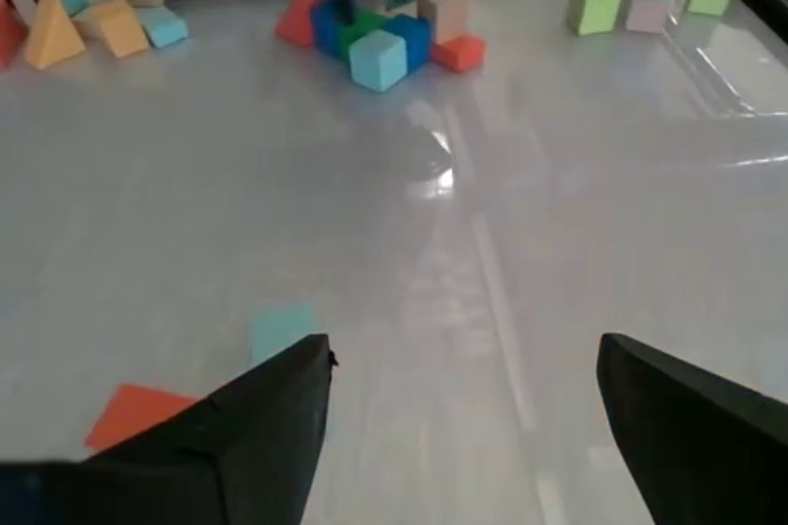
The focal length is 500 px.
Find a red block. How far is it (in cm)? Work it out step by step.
Location: (457, 54)
Edges: (431, 54), (483, 54)
Apparent span = 483 − 431 = 52 px
Real span ≈ 4.1 cm
Distance = focal length × real span / apparent span = 500 × 4.1 / 52 = 39.4 cm
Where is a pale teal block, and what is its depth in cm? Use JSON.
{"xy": [164, 28], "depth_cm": 41.5}
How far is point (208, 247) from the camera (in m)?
0.29
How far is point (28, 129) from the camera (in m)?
0.36
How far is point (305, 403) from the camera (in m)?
0.09
